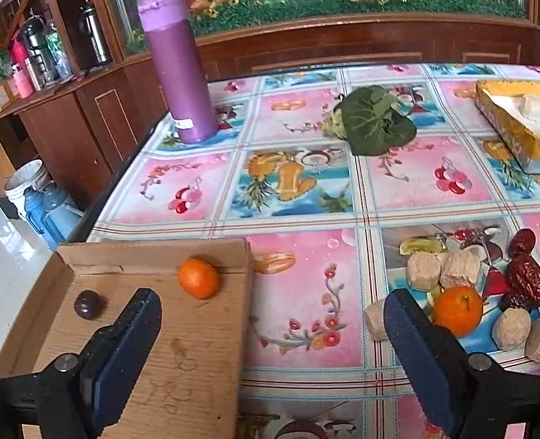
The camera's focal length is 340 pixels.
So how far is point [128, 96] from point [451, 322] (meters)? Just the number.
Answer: 1.474
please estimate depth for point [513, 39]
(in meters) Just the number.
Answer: 0.948
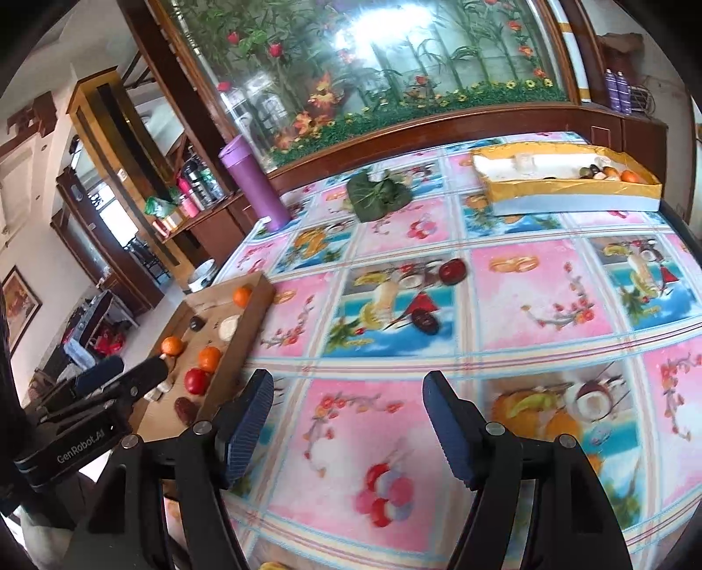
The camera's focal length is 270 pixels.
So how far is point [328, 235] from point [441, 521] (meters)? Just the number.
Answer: 0.402
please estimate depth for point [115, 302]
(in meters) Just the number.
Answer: 2.696
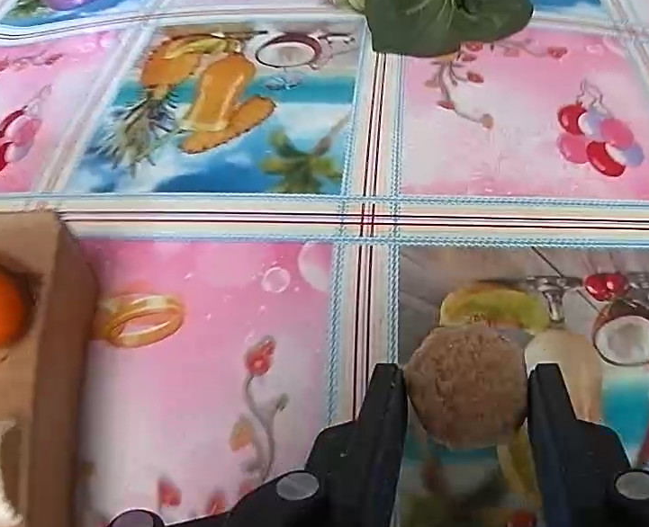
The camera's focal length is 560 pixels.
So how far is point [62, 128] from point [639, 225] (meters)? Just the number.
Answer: 0.268
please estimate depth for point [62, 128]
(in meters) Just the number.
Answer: 0.251
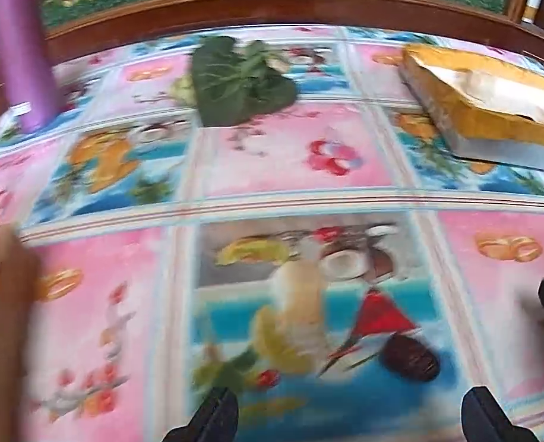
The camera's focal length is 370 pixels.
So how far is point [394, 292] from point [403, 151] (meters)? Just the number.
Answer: 0.133
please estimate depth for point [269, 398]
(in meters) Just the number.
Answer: 0.141
